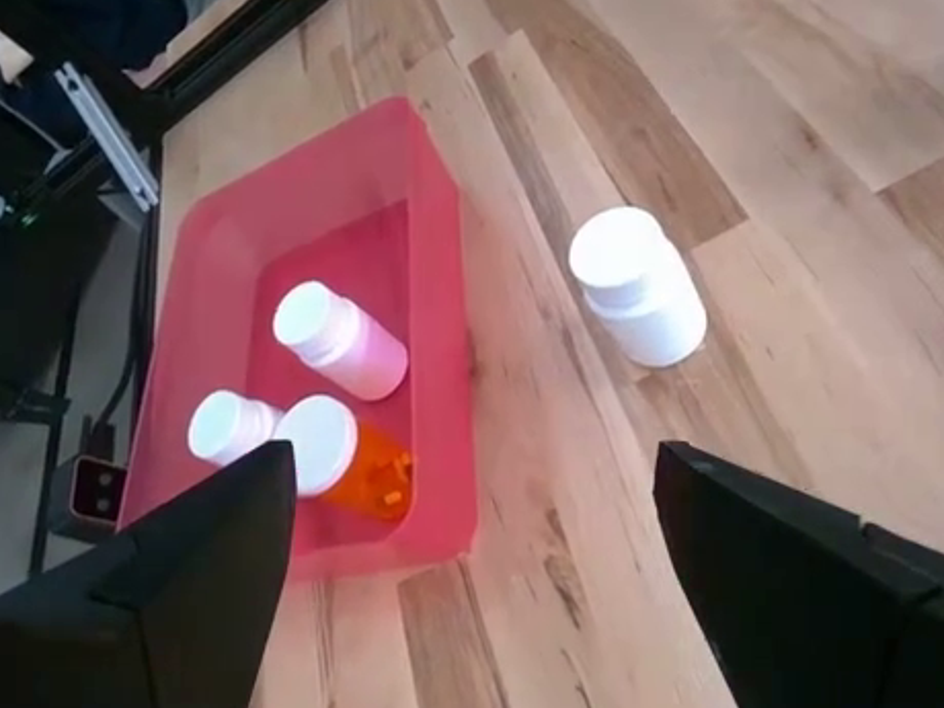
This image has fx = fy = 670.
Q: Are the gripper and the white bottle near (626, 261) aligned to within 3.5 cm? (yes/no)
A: No.
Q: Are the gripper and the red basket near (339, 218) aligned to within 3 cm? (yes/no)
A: No.
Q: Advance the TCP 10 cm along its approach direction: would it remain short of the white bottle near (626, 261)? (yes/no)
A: Yes.
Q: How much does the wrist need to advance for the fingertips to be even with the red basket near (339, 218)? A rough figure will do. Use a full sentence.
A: The forward offset of the red basket near (339, 218) from the gripper's fingertips along the tool axis is 0.36 m.
